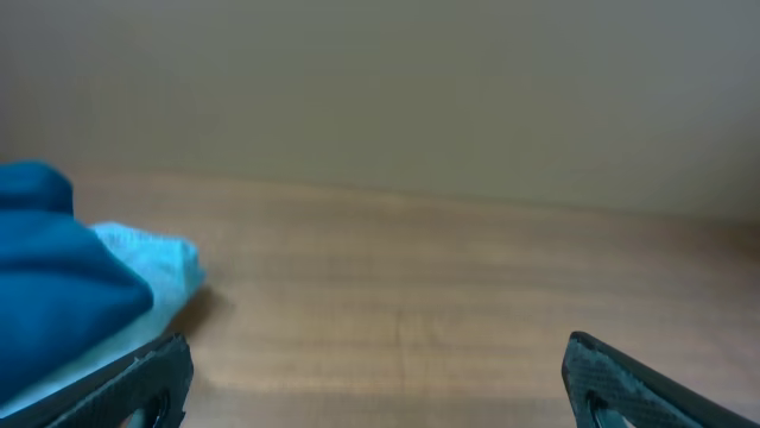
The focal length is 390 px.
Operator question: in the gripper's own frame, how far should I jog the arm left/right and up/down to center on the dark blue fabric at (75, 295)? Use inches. 7.6in to the left and 3.2in down
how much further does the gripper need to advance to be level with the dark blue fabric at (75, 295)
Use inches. 4.9in
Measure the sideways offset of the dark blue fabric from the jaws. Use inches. 7.6in to the left
